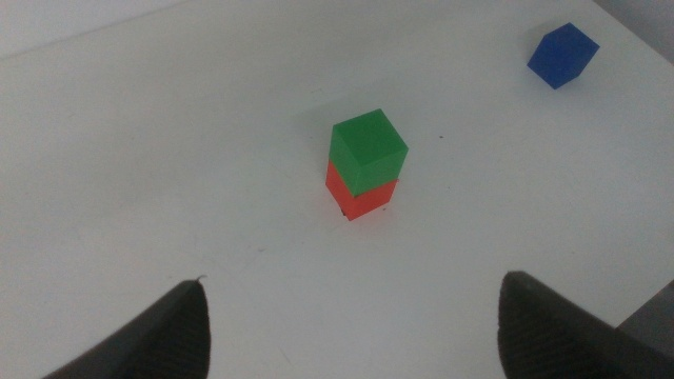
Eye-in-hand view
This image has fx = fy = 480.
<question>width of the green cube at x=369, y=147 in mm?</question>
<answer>68</answer>
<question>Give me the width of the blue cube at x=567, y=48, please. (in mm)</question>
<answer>61</answer>
